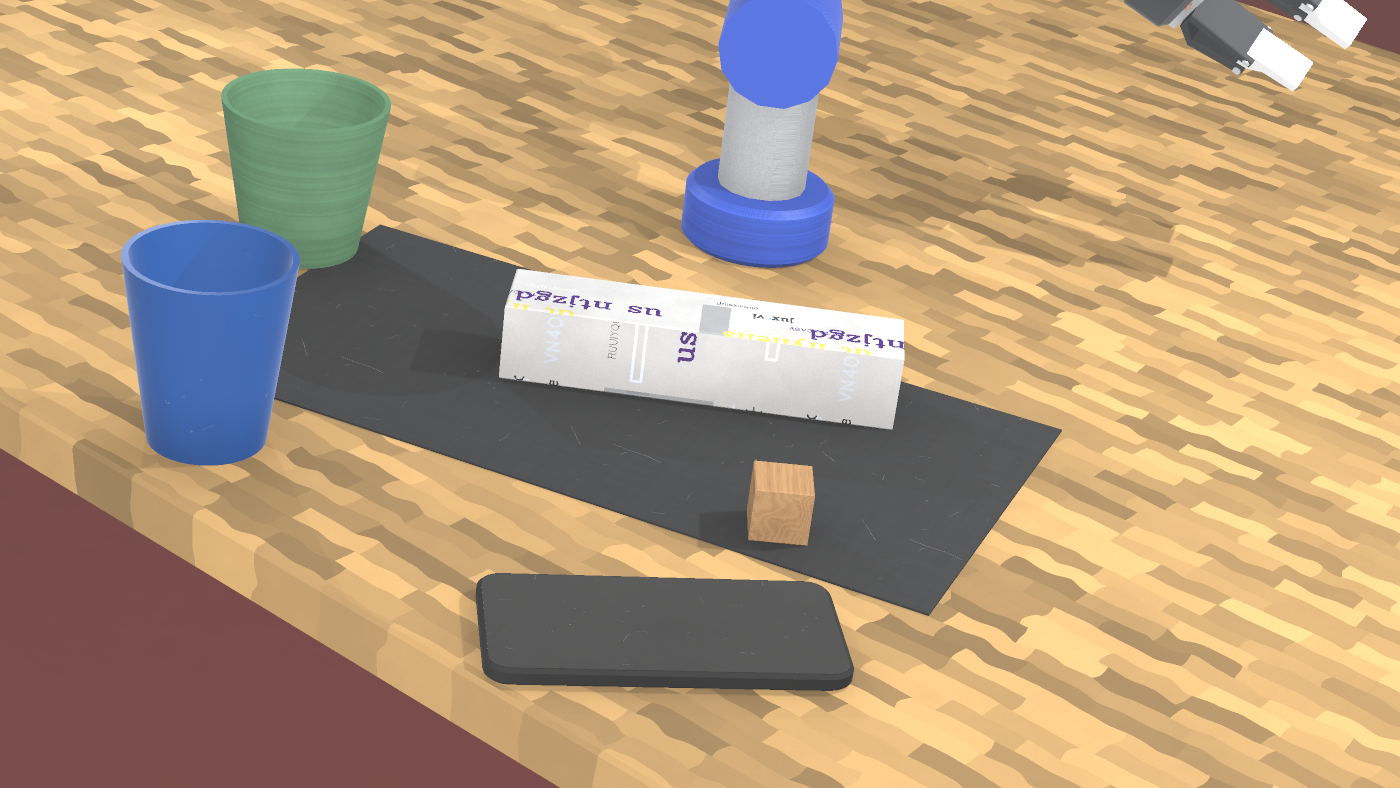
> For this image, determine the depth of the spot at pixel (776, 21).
1.3 m.
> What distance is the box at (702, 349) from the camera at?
1.2 m.
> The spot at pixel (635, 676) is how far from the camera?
1.0 m.
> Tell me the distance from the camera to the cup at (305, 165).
1.3 m.
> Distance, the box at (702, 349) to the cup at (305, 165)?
0.2 m.
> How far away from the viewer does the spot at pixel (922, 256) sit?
1.4 m.
